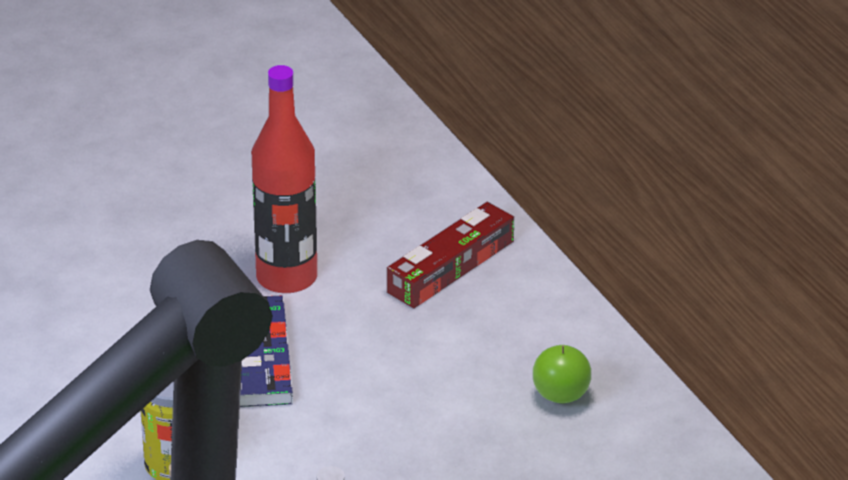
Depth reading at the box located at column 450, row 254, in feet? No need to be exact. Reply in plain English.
Relative to the camera, the box located at column 450, row 254 sits at a depth of 12ft.

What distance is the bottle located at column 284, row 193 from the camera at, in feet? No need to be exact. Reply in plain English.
The camera sees the bottle located at column 284, row 193 at a depth of 12ft.

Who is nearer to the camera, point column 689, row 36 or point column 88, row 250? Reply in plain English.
Comparing how far point column 689, row 36 and point column 88, row 250 are from the camera, the nearer is point column 88, row 250.

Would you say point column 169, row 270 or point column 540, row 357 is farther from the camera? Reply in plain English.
Measured from the camera, the farther of point column 169, row 270 and point column 540, row 357 is point column 540, row 357.

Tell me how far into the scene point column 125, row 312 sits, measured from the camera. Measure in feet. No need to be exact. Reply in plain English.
From the lens, point column 125, row 312 is about 12ft away.

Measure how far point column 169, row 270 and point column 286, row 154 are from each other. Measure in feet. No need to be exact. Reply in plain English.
The actual distance between point column 169, row 270 and point column 286, row 154 is close to 2ft.

